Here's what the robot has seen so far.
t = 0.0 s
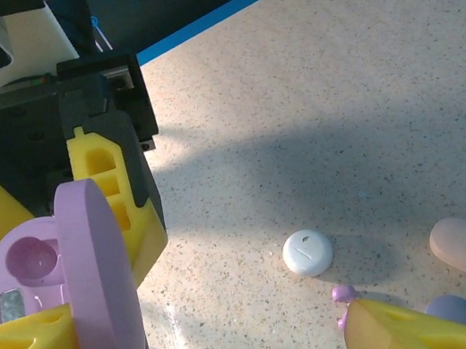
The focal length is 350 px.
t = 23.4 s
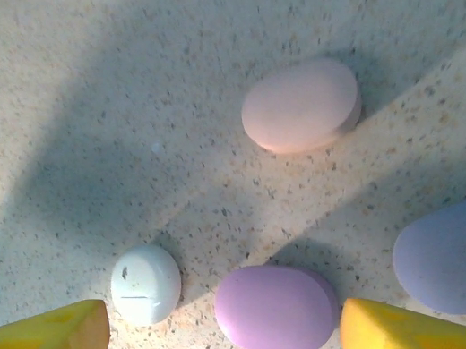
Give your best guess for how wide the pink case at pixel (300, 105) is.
5.9 cm
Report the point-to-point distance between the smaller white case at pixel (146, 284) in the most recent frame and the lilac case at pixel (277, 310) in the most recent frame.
8.3 cm
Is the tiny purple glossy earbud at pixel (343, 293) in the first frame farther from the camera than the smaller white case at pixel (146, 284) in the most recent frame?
yes
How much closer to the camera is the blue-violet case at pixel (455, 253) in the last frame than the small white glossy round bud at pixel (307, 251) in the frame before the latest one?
21.8 cm
